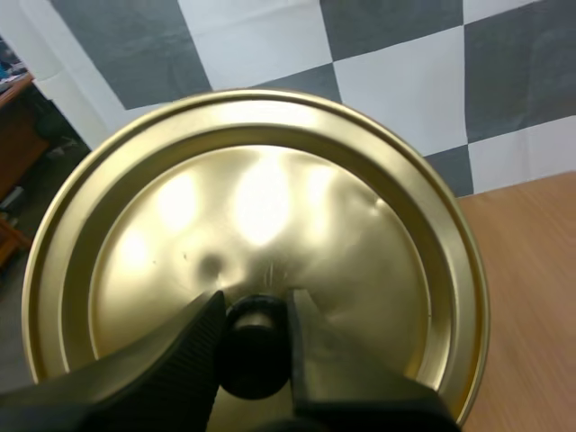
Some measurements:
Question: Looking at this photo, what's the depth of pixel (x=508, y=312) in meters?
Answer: About 0.383 metres.

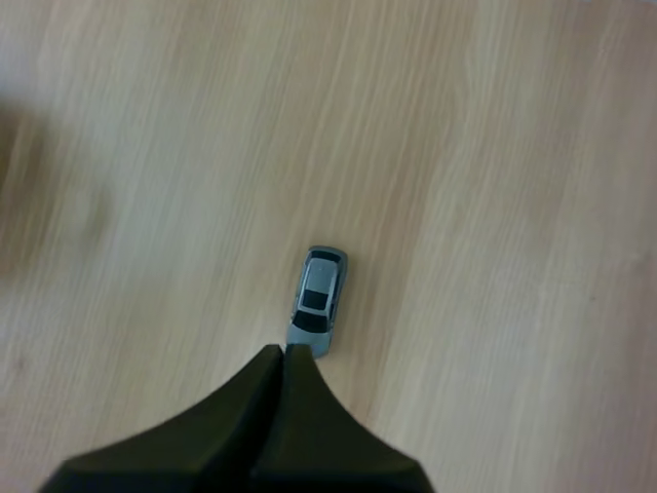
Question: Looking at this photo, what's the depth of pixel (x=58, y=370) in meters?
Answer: About 0.253 metres.

